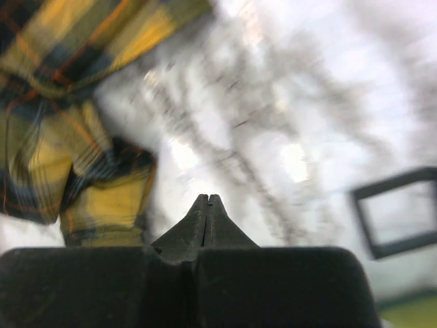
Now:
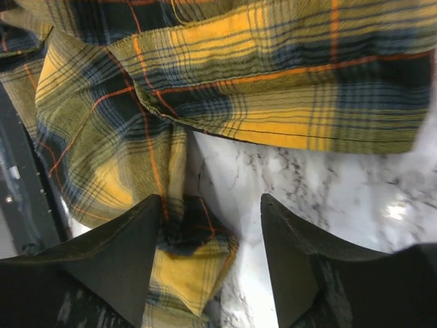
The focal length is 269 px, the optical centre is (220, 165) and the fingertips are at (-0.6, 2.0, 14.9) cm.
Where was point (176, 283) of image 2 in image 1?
[109, 206]
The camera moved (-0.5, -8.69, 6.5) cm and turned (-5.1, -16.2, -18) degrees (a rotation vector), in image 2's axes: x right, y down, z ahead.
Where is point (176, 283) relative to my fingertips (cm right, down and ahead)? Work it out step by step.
Same point in image 1: (109, 206)
Lens distortion: small
With the camera's turn undone = (109, 206) rotated by (5.1, 16.2, 18) degrees = (187, 158)
Parallax in y = 158 - 283 = -125 px
Pixels from centre = 158 - 165 = -7 px
Depth = (focal length · move down - pixels from centre · move ahead) / parallax = (269 · (-8.69) - (-7) · 6.5) / (-125) = (-2337.61 - (-45.5)) / (-125) = -2292.11 / (-125) = 18.3 cm
Right of the camera = (x - centre x) · depth / focal length = (176 - 220) · 18.3 / 269 = -3.0 cm
Down from the camera = (y - centre y) · depth / focal length = (283 - 165) · 18.3 / 269 = 8.0 cm
From the fingertips = (right, down, depth) - fingertips = (-3.0, 8.0, 18.3) - (-0.6, 2.0, 14.9) = (-2.4, 6.0, 3.4) cm
Would closing now pinch that exact spot? no
